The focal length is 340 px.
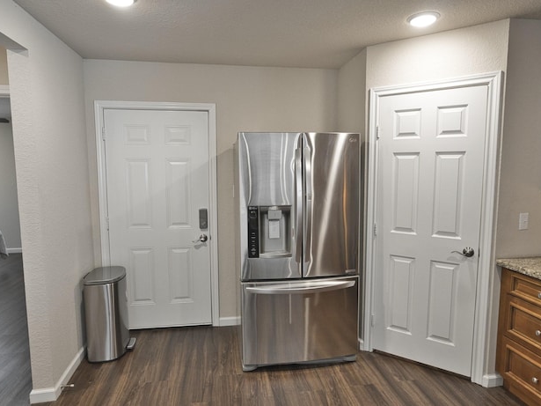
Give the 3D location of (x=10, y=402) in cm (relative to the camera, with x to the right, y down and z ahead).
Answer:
(-165, 127, 218)

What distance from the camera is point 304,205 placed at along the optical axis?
2.47 metres

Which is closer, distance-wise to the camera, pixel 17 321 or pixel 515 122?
pixel 515 122

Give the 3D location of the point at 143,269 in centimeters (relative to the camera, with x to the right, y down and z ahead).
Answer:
(-116, 61, 314)

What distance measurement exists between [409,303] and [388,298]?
16 centimetres

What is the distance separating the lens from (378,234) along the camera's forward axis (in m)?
2.68

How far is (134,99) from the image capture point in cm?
299

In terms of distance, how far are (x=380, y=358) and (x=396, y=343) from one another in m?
0.17

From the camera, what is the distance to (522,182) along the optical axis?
228cm

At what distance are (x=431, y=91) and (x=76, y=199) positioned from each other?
2752mm

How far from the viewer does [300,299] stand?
8.25 feet

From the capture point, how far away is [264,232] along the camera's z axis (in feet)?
8.26

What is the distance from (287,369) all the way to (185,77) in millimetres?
2571

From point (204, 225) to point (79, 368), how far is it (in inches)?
57.2

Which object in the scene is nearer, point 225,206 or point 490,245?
point 490,245

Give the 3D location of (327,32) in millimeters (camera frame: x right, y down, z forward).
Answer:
(391, -1168, 2345)

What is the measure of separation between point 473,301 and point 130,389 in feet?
7.97

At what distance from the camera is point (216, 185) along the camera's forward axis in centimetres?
316

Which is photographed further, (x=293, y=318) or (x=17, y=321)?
(x=17, y=321)

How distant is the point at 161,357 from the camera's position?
2.74m

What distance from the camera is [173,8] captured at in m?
1.99
